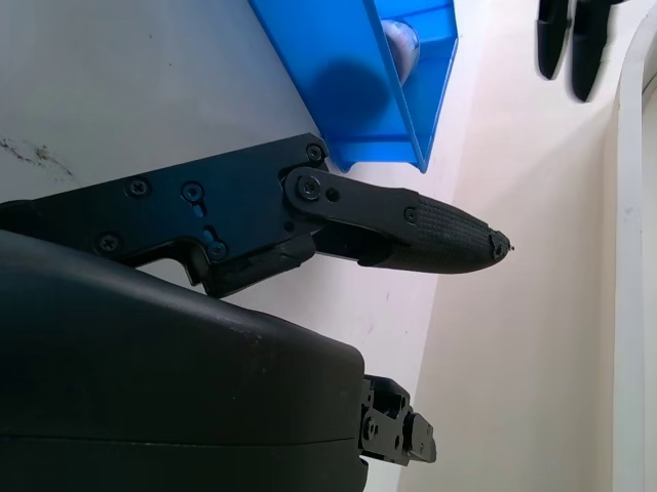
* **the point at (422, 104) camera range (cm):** 33
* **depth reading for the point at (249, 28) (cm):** 23
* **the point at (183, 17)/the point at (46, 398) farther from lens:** point at (183, 17)
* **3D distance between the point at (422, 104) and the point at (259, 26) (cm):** 15
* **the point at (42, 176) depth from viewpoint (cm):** 14
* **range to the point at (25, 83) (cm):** 13
